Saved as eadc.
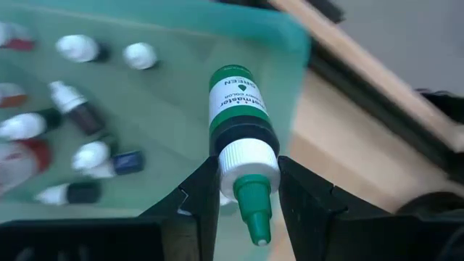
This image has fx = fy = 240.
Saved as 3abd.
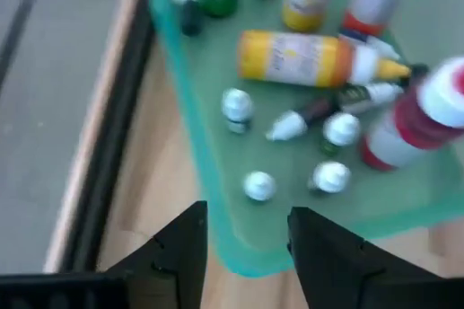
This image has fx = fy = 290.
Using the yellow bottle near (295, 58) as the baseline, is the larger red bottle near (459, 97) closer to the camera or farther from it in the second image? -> closer
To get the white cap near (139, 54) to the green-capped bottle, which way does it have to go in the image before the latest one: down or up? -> down
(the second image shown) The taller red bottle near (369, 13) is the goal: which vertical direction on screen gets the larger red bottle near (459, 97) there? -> up
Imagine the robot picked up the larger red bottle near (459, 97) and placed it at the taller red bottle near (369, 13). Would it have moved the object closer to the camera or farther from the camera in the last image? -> farther
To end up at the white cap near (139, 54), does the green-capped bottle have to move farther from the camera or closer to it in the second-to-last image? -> farther
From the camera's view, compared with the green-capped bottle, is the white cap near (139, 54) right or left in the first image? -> left
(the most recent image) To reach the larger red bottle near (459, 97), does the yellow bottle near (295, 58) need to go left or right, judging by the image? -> right
